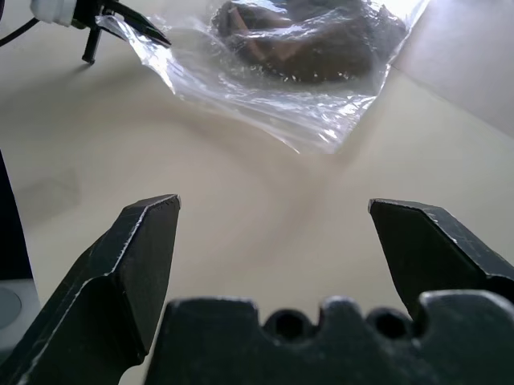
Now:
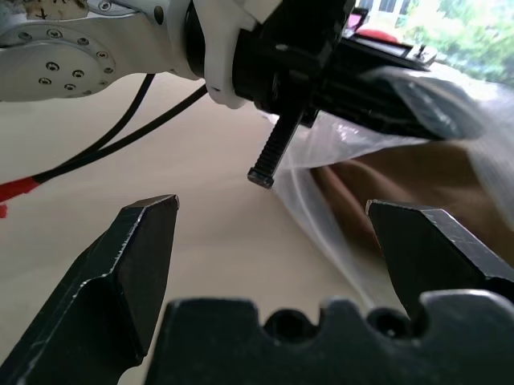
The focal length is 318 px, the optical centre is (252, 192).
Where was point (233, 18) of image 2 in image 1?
out of view
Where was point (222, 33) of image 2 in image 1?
out of view
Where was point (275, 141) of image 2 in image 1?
moved
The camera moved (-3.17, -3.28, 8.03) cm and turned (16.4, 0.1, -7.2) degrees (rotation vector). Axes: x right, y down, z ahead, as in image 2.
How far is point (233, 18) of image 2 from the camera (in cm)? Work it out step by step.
Match in image 1: out of view, so can't triangulate
Estimated depth ≈ 13.2 cm
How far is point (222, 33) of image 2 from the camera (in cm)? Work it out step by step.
Match in image 1: out of view, so can't triangulate
Estimated depth ≈ 13.7 cm
